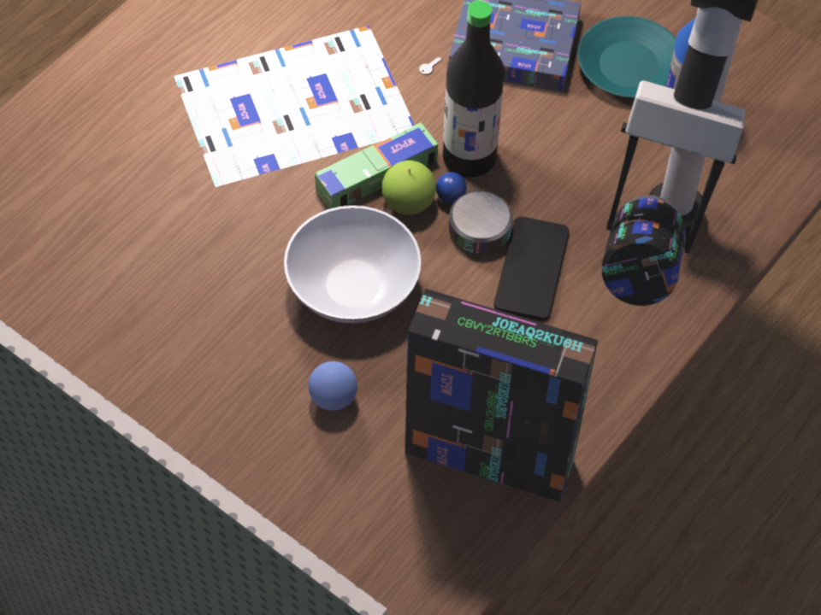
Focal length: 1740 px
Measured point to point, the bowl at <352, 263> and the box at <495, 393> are 0.42 metres apart.
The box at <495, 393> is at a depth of 1.98 metres.
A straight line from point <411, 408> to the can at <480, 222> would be 0.36 metres long.
